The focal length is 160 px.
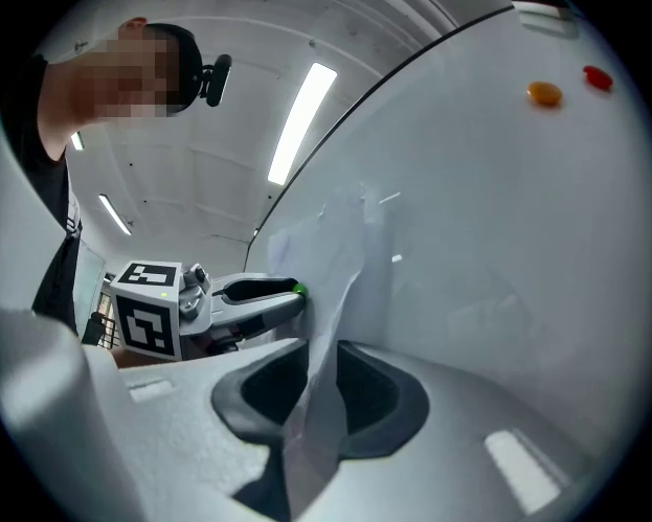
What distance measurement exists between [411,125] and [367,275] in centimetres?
18.2

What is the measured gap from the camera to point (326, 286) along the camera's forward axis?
169 mm

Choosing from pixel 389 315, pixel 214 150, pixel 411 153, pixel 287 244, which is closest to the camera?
pixel 389 315

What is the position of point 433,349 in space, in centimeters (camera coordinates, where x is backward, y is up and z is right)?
(-8.0, -5.5, 6.7)

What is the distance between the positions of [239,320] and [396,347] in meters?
0.139

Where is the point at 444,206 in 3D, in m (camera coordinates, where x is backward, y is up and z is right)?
(-0.095, 0.039, 0.085)

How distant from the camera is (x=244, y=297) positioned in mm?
196

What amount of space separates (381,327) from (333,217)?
0.134m

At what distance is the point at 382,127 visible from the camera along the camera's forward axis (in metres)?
0.177

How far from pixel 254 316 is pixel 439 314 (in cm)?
15.5

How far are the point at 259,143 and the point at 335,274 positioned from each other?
2.815m

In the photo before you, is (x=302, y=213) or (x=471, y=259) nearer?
(x=471, y=259)

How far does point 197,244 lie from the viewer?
3485mm

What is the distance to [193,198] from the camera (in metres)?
2.678

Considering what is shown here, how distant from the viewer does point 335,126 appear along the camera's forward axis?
30.5 cm

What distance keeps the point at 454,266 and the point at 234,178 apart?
3345 mm

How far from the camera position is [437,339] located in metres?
0.077

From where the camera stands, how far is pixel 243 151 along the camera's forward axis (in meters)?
2.080

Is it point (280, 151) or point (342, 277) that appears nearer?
point (342, 277)

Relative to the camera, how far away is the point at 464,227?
8.1 cm

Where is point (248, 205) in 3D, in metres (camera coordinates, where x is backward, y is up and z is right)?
(-3.027, 1.170, -1.628)

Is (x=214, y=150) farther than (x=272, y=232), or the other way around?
(x=214, y=150)

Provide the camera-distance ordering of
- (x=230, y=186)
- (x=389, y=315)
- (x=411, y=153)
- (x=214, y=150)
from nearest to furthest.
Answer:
(x=389, y=315) → (x=411, y=153) → (x=214, y=150) → (x=230, y=186)
